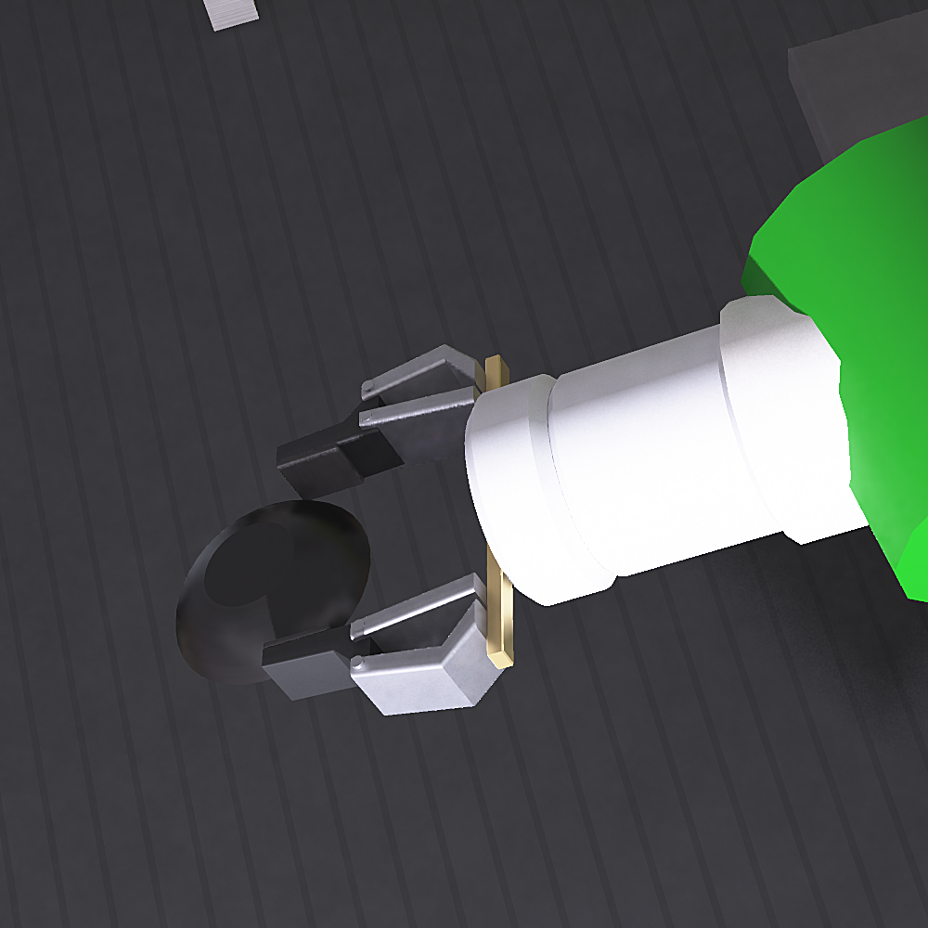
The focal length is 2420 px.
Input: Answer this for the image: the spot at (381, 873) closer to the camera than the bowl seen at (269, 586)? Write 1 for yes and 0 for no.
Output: 0
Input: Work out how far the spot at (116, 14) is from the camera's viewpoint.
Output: 2.30 meters
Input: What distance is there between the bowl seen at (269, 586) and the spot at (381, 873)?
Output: 1.05 meters
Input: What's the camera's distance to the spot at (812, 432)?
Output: 0.75 meters
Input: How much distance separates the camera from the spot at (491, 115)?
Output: 2.19 meters
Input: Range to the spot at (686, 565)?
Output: 1.95 meters
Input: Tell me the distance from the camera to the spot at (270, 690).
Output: 1.94 meters
